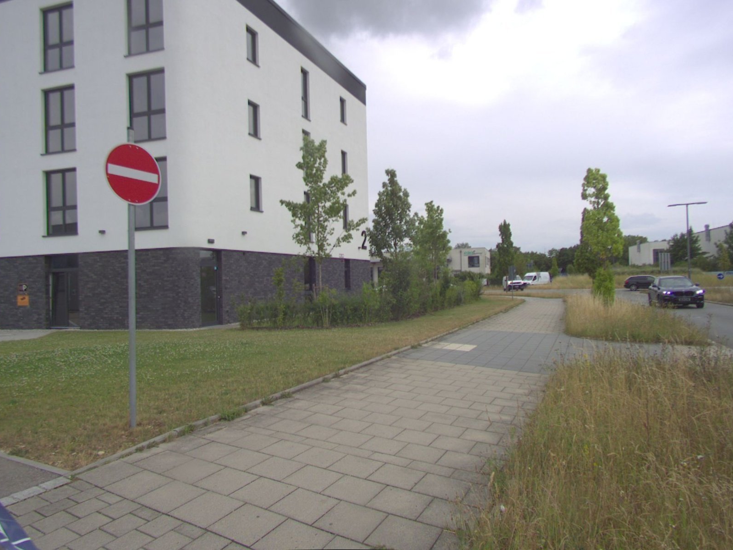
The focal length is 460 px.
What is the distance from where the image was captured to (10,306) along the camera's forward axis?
17922 mm

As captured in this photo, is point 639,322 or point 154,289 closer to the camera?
point 639,322

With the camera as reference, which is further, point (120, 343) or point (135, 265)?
point (135, 265)

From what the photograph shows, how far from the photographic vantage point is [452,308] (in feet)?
81.6

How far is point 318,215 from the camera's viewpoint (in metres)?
14.9

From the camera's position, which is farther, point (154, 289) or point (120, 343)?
point (154, 289)

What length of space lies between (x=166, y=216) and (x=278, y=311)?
6.21m

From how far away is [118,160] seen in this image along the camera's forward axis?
440 centimetres

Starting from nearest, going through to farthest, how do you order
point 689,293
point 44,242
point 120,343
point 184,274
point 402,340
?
1. point 402,340
2. point 120,343
3. point 184,274
4. point 44,242
5. point 689,293

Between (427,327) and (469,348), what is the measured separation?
3831mm

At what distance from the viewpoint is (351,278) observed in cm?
2823

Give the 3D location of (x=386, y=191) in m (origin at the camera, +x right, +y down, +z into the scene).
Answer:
(0.92, -3.80, 21.56)

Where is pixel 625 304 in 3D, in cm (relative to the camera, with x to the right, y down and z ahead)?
(905, 101, 1646)

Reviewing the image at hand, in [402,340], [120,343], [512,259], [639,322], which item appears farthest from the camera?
[512,259]

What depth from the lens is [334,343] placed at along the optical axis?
398 inches

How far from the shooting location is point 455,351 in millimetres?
9474

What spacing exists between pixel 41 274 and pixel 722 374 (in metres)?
20.9

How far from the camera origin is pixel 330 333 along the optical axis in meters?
12.6

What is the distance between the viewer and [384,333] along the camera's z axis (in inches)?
482

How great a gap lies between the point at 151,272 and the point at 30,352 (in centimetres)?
577

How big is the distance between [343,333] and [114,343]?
6309 millimetres

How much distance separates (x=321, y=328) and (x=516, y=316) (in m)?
9.88

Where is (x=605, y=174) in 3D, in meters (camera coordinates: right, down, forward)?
(9.74, -3.97, 19.11)
